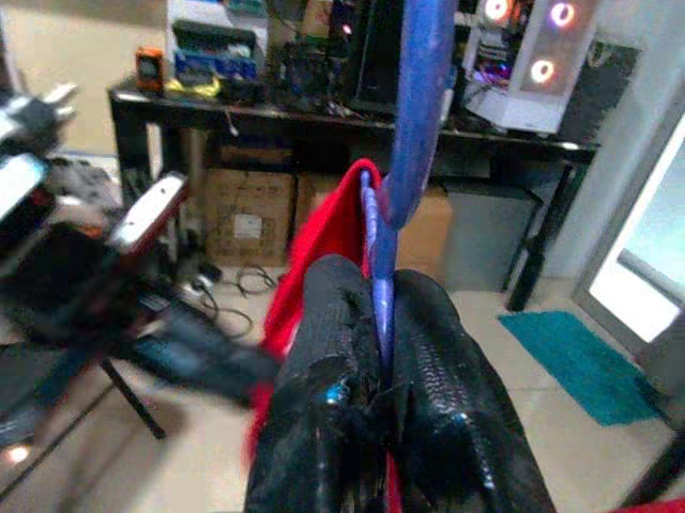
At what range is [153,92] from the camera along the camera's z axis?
108.7 centimetres

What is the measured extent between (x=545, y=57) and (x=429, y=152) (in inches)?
52.26

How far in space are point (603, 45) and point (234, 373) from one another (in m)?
1.490

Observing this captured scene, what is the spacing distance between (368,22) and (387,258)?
111.0cm

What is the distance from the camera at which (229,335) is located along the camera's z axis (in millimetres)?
173

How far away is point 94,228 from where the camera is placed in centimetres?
17.9

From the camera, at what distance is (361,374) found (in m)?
0.063

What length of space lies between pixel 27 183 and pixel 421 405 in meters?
0.136

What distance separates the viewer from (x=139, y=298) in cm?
17.1

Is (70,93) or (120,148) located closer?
(70,93)

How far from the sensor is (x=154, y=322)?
0.167 m

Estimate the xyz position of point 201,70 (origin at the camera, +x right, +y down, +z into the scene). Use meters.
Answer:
(-0.413, -0.520, 1.232)

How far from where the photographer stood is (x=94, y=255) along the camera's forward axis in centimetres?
16.8

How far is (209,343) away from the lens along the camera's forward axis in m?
0.167

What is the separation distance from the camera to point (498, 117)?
1248 mm

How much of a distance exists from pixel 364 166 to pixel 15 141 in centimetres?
10.9

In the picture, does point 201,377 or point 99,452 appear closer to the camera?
point 201,377

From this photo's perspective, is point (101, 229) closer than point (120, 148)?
Yes

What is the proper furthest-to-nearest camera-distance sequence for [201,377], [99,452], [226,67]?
[226,67], [99,452], [201,377]

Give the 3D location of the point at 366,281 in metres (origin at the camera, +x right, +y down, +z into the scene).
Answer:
(0.004, 0.006, 0.083)

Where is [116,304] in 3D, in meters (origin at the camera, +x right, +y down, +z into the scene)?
(-0.090, 0.021, 0.168)

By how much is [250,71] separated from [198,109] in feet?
1.038

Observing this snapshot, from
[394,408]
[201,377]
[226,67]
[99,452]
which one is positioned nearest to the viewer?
[394,408]
